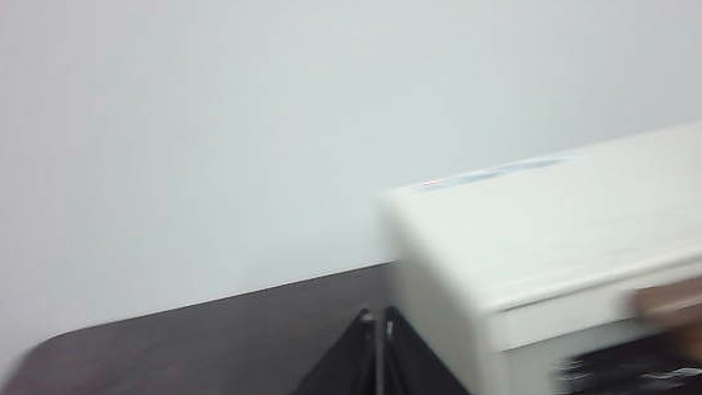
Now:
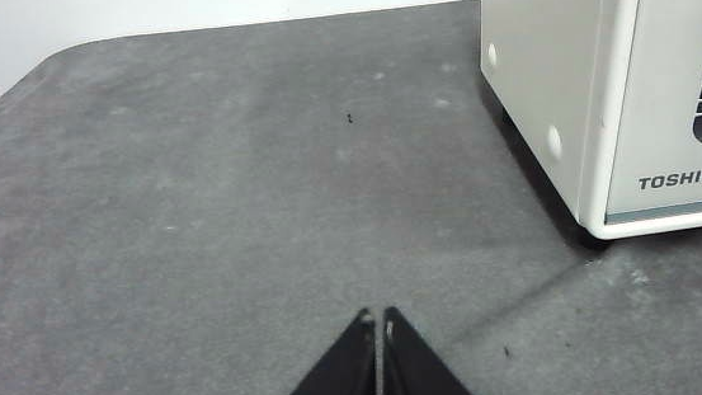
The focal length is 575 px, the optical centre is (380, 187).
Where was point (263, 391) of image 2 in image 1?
out of view
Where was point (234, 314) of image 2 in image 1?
out of view
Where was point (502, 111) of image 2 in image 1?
hidden
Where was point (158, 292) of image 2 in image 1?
out of view
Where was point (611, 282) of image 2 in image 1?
out of view
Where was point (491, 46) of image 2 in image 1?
hidden
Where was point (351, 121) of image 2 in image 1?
out of view
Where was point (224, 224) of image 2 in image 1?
out of view
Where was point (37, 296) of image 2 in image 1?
out of view
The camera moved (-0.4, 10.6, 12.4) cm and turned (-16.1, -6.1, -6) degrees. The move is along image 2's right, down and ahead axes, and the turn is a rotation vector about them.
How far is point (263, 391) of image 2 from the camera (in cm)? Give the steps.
In image 1: out of view, so can't triangulate
Estimated depth ≈ 24.9 cm
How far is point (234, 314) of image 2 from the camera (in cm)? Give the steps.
In image 1: out of view, so can't triangulate
Estimated depth ≈ 29.0 cm
